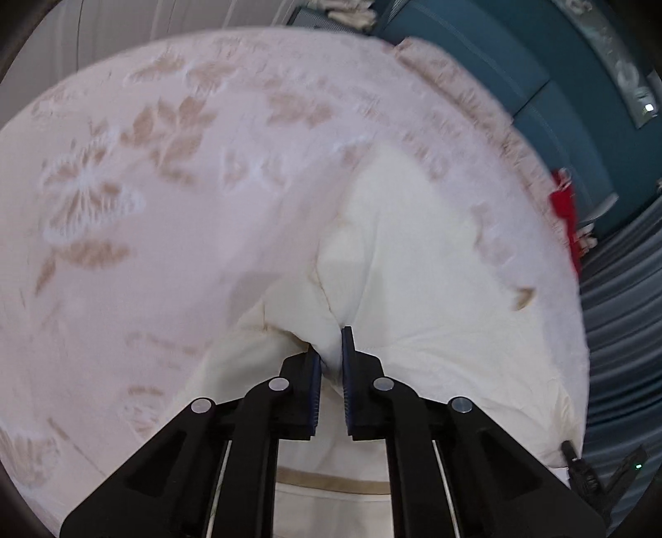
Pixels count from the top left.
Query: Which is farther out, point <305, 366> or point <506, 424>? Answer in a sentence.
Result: It would be point <506, 424>.
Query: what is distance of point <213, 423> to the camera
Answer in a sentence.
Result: I'd say 61 mm.
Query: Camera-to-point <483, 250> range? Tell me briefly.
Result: 349 mm, roughly.
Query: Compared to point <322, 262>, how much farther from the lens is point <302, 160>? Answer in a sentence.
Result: It's 52 mm farther away.
